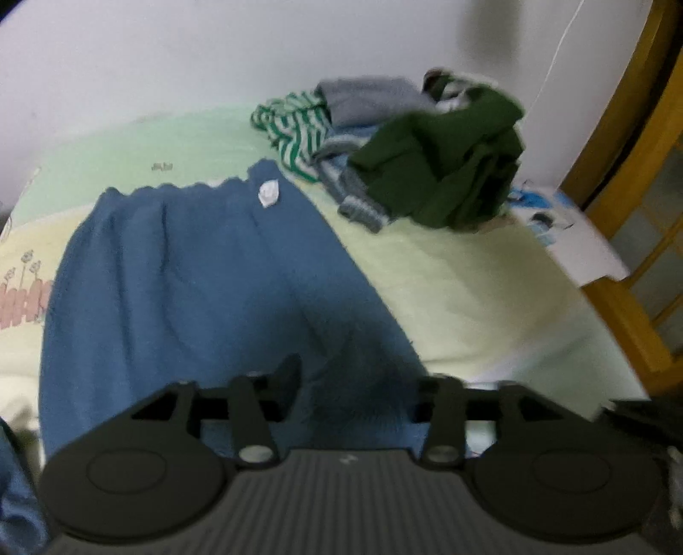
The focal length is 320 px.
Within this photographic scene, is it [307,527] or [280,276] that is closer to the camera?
[307,527]

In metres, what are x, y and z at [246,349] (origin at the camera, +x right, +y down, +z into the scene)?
(-0.074, 0.047, 0.216)

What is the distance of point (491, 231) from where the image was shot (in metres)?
0.368

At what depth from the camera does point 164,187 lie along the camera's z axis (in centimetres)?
32.3

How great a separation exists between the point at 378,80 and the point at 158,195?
354 millimetres

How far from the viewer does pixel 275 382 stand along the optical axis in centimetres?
9.8

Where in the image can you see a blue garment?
(205, 273)

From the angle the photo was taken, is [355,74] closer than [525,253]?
No

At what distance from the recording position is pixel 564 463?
48mm

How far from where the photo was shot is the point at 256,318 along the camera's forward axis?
0.234 metres

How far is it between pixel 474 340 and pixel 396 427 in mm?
115

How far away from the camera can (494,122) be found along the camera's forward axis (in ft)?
0.958

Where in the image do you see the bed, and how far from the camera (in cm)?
(461,273), 31.1 cm

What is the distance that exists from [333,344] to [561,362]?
22.3 cm

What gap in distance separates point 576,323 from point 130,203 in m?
0.526

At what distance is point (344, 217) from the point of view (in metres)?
0.343

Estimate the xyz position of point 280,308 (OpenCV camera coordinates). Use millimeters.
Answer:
(-54, 19, 243)

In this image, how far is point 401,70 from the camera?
0.542 metres

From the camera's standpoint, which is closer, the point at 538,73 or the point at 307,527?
the point at 307,527
